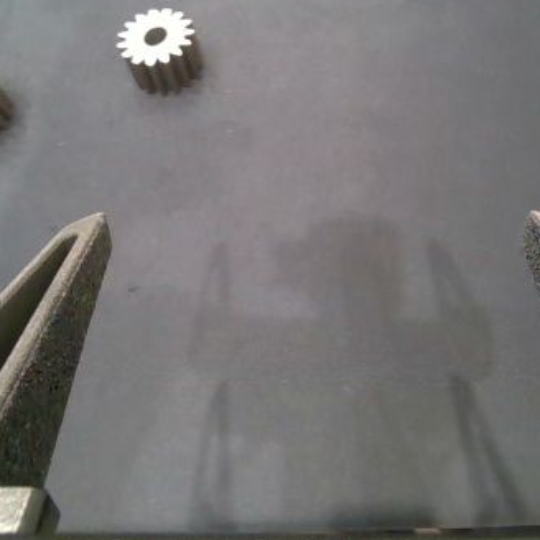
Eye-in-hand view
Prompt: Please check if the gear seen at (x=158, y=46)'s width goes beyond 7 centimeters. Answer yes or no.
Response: No

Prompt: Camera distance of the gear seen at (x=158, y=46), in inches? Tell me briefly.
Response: Along the camera's viewing axis, the gear seen at (x=158, y=46) is 11.4 inches out.

